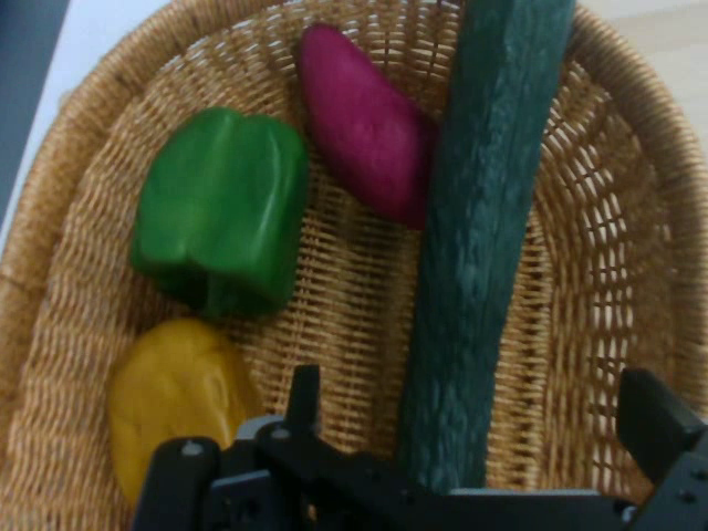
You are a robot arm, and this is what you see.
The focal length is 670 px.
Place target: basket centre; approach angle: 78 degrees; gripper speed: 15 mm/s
### I want to know how far the green pepper at (221,211) is from the camera.
10.4 in

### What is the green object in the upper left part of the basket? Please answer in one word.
Pepper

### depth from camera for the cucumber at (488,221)
9.5 in

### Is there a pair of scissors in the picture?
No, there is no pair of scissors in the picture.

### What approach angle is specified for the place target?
78 degrees

### Need depth of the point at (177,398) from the camera.
10.1 in

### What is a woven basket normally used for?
A woven basket is normally used for holding or carrying items.

